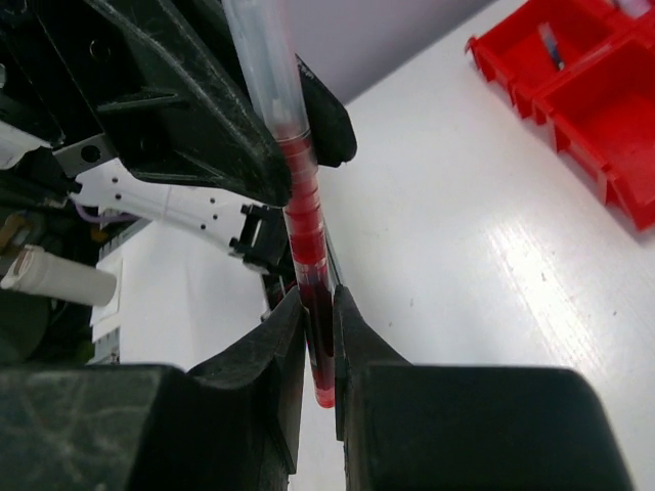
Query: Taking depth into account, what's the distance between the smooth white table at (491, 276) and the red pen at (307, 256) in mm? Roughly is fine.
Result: 429 millimeters.
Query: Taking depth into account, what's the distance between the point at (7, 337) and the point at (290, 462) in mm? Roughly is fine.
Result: 2305 millimeters.
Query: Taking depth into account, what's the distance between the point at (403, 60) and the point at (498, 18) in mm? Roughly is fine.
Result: 171 millimeters.
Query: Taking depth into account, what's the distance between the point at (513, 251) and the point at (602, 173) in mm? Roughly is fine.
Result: 130 millimeters.
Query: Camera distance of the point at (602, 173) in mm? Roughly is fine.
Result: 399 millimeters.
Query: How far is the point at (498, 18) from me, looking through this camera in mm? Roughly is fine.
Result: 623 millimeters.
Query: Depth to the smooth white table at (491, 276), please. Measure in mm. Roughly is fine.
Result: 489 millimeters.
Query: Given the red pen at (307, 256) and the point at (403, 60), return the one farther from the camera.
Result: The point at (403, 60).
